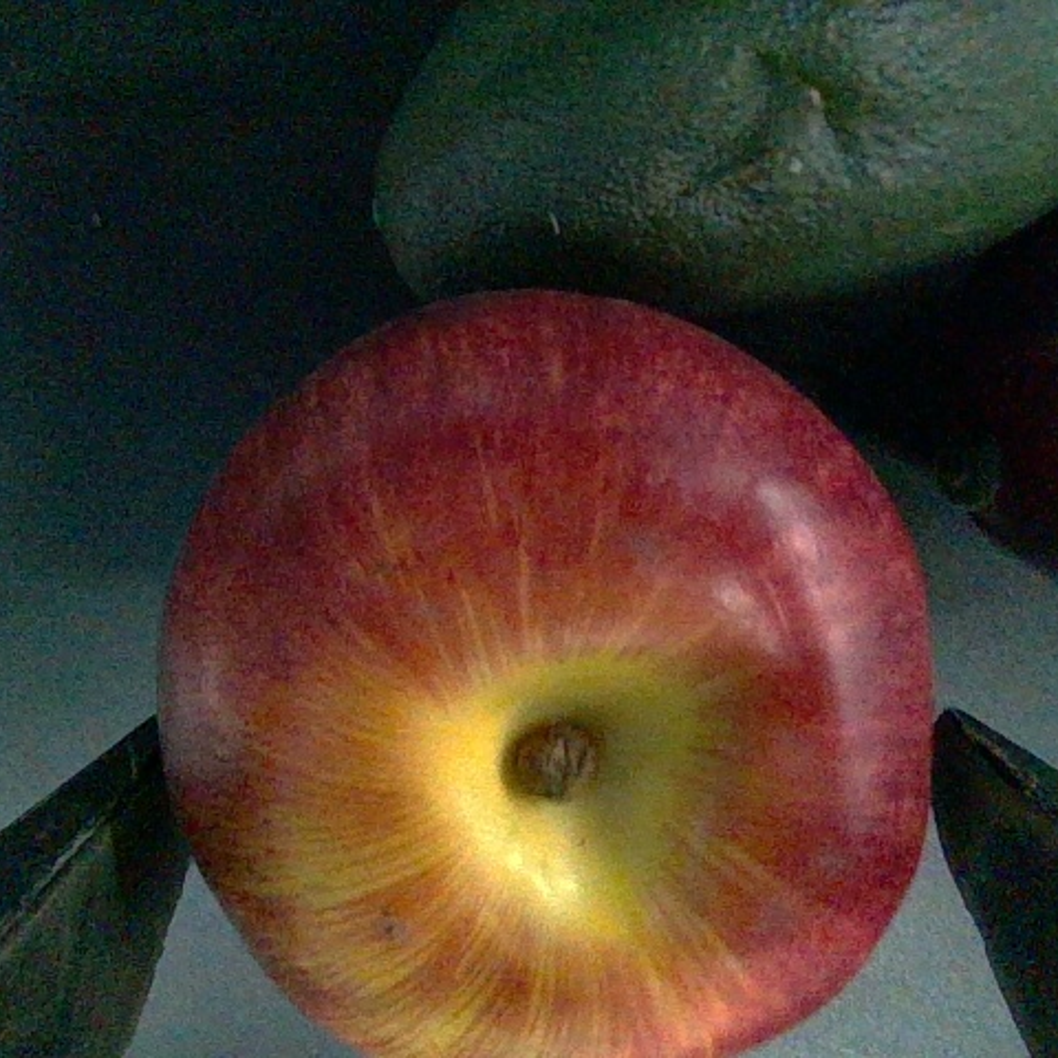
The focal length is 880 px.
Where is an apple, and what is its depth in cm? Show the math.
Position in the image: (547, 688)
Endpoints: (162, 674), (929, 674)
Size in the image = 929 - 162 = 767 px
True size ~ 6.6 cm
Distance = focal length * true size / size in the image = 880 * 6.6 / 767 = 7.6 cm
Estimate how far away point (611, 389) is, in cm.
6.9
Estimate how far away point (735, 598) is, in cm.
6.8
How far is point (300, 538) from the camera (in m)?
0.07
